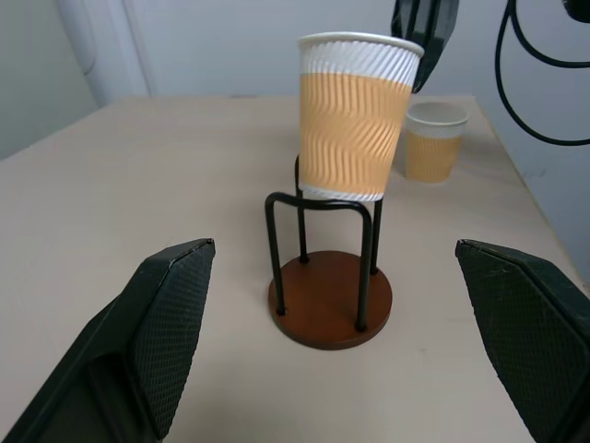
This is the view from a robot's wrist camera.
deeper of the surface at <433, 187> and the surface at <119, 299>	surface at <433, 187>
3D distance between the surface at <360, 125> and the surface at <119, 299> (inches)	7
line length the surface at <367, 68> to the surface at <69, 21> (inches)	38
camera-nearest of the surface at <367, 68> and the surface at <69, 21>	surface at <367, 68>
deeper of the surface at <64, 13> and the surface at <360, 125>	surface at <64, 13>
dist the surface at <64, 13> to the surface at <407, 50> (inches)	38
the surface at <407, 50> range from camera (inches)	8
